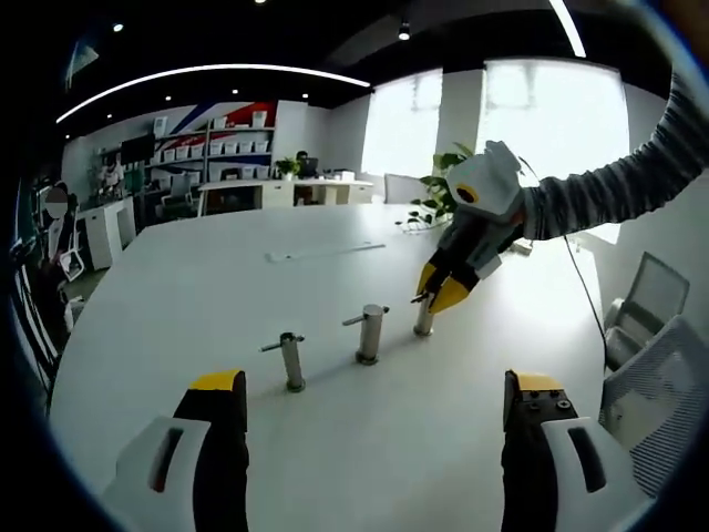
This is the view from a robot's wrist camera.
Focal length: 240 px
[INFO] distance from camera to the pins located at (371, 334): 22 centimeters.
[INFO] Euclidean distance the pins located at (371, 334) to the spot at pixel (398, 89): 441 centimeters.
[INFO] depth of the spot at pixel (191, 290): 31 centimeters.
